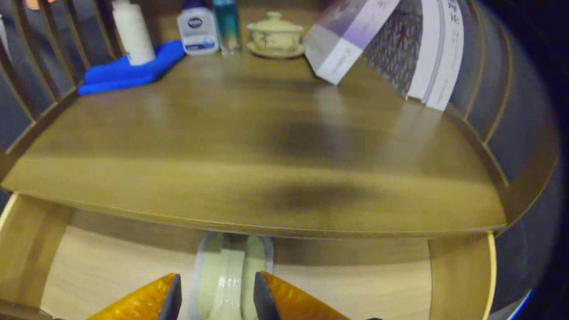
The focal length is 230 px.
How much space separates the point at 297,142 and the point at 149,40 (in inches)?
12.08

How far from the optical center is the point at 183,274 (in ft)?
0.602

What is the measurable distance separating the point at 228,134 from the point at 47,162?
18.2 centimetres

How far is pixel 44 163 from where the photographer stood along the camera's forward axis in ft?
0.428

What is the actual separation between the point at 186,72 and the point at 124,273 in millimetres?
298

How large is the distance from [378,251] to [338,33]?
278mm

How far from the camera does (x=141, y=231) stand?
0.211 m

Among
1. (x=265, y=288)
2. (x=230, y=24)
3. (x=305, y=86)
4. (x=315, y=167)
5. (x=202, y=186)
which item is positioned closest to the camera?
(x=265, y=288)

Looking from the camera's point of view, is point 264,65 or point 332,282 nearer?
point 332,282

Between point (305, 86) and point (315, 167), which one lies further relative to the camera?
point (305, 86)

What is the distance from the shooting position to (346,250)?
0.738ft

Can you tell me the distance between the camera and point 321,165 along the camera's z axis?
0.507ft

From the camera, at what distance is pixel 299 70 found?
29.2 cm

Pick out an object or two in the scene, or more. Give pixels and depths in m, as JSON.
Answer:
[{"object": "open drawer", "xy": [100, 267], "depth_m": 0.166}, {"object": "white pump bottle", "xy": [132, 23], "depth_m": 0.226}, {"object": "pale green packet", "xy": [228, 282], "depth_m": 0.171}, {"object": "lidded cup", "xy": [274, 34], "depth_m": 0.274}, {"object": "countertop", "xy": [215, 138], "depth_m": 0.167}, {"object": "blue cloth", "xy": [129, 75], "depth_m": 0.238}]

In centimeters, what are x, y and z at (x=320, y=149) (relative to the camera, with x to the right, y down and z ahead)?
(2.6, -0.9, 16.7)

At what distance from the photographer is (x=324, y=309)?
0.086 metres

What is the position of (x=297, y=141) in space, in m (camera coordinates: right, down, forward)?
(0.010, -0.016, 0.171)

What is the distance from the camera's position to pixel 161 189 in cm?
12.6
